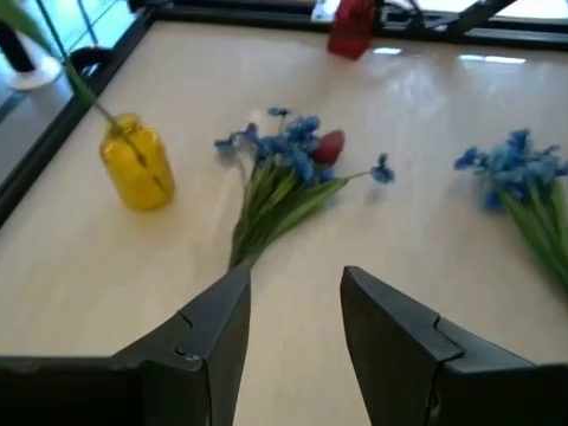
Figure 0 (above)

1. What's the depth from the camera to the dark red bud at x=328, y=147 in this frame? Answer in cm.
43.0 centimetres
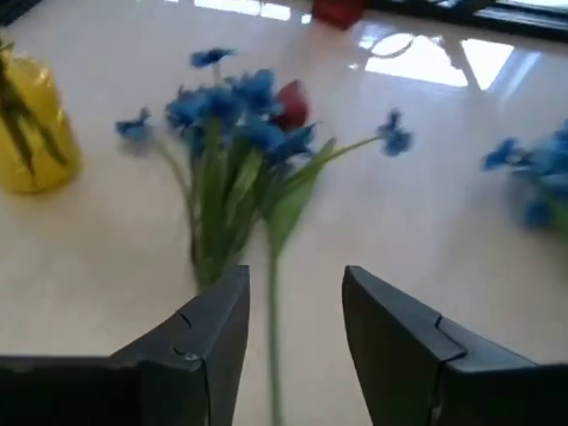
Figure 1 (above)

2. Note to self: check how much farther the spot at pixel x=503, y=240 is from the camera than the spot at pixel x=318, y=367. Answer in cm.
7.6 centimetres
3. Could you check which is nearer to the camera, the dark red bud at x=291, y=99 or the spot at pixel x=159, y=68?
The dark red bud at x=291, y=99
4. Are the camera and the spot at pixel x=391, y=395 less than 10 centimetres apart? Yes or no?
Yes
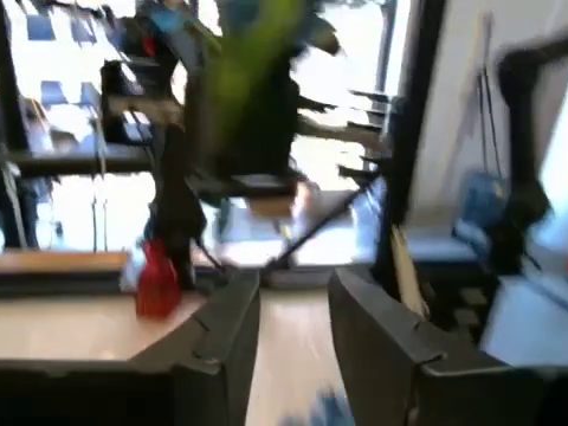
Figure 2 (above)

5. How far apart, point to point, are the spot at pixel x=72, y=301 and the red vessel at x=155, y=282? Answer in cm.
15.1 centimetres
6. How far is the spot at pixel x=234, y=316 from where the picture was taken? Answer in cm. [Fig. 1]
7.9 centimetres
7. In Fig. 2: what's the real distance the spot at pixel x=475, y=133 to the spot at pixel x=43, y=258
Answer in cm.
340.9 centimetres
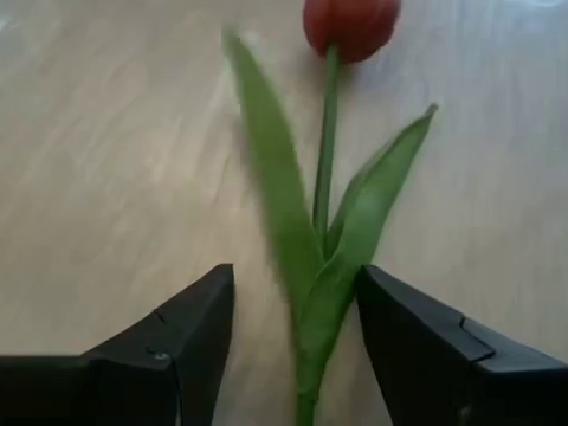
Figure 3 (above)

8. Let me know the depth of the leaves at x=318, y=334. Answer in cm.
10.1 centimetres
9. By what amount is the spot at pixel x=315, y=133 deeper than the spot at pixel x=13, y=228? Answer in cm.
2.4 centimetres
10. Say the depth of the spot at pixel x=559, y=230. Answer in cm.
12.1 centimetres
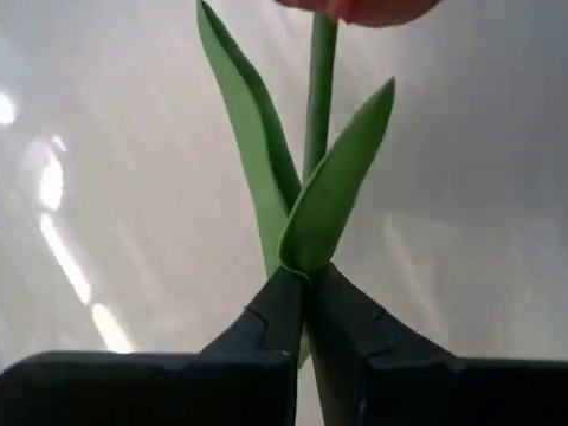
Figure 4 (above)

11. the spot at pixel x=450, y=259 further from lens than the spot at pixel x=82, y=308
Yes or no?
No
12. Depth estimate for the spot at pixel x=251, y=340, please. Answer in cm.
6.4 centimetres
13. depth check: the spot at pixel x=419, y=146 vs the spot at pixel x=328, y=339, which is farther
The spot at pixel x=419, y=146
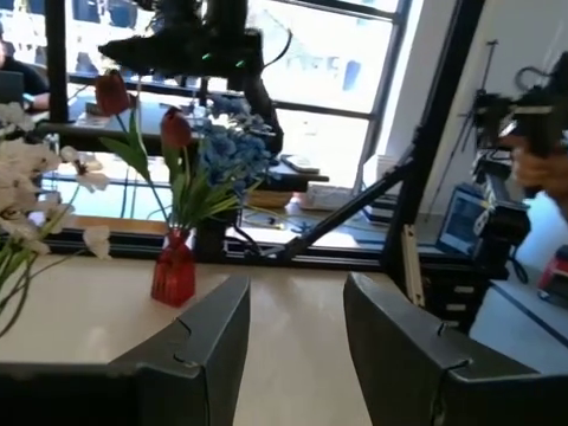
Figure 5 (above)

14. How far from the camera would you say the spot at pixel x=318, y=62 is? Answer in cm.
334.4 centimetres
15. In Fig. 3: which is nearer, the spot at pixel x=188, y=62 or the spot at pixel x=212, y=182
The spot at pixel x=212, y=182
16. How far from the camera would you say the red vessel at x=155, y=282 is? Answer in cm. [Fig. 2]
53.8 centimetres
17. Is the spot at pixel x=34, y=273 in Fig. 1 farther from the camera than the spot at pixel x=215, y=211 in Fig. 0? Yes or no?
No
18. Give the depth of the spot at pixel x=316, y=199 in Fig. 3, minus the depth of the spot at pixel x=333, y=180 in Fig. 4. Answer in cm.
3.0 centimetres
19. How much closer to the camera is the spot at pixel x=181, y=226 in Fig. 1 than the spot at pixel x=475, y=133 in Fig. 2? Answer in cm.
303.9 centimetres
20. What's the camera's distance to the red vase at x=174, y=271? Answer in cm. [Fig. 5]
55.0 centimetres
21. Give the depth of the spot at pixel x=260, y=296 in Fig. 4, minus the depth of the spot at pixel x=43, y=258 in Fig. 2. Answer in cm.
-58.5 centimetres
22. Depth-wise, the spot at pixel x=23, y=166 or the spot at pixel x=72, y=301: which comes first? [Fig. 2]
The spot at pixel x=72, y=301
